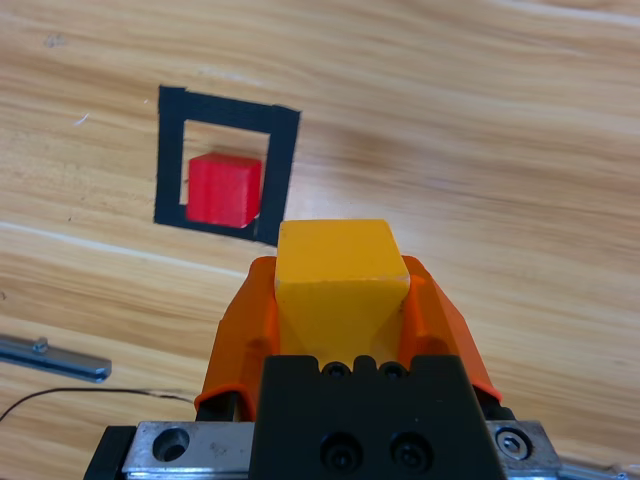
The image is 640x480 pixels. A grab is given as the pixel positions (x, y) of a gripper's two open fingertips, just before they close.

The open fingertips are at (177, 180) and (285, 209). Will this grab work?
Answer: Yes

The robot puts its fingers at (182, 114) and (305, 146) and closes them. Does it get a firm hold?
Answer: No

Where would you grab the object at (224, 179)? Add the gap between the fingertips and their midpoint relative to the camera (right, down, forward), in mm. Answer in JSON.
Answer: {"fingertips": [[173, 172], [290, 206]], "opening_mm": 88, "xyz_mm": [-63, -42, 280]}

